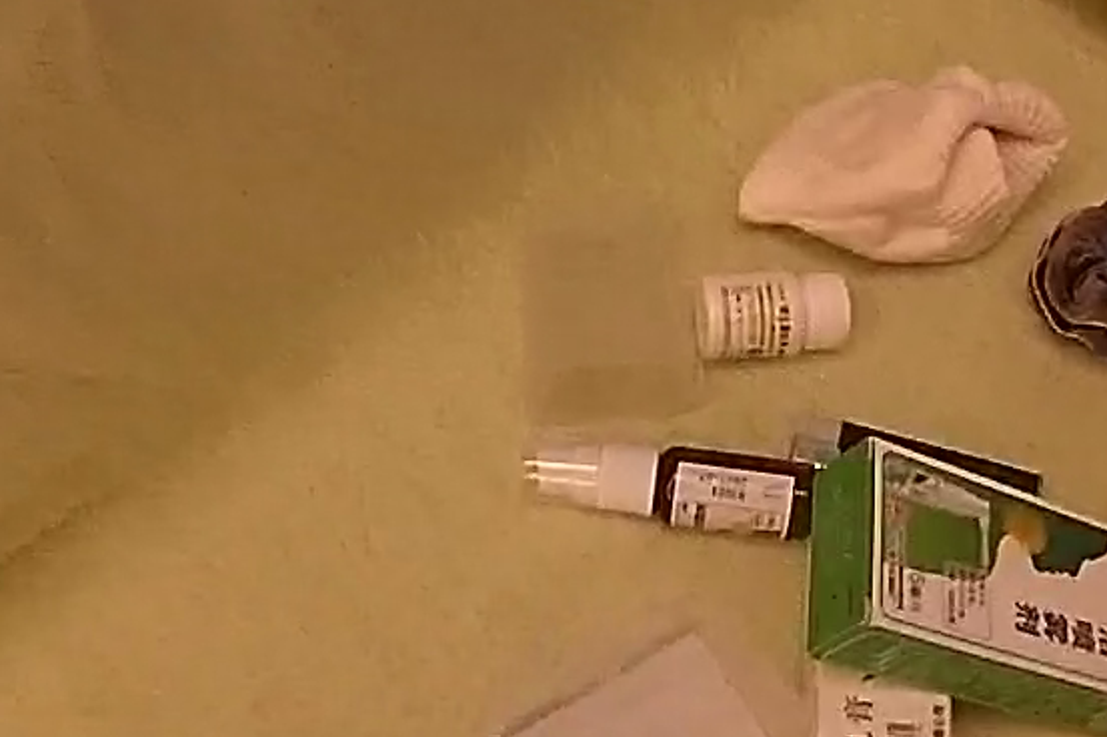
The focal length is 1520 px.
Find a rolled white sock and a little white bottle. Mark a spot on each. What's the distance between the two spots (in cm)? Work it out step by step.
Rolled white sock: pixel (907, 171), depth ≈ 46.8 cm
Little white bottle: pixel (771, 311), depth ≈ 46.4 cm
Gap across the image ≈ 6.2 cm
Depth gap = 46.8 - 46.4 = 0.4 cm
Straight-line distance = √(gap across the image² + depth gap²) = √(6.2² + 0.4²) = 6.2 cm
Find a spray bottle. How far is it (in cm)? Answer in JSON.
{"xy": [663, 479], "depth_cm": 44.5}
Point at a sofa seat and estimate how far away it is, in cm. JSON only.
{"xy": [45, 733], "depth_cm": 39.7}
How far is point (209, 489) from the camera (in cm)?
43.7
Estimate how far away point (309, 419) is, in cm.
45.1
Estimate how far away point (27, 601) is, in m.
0.412
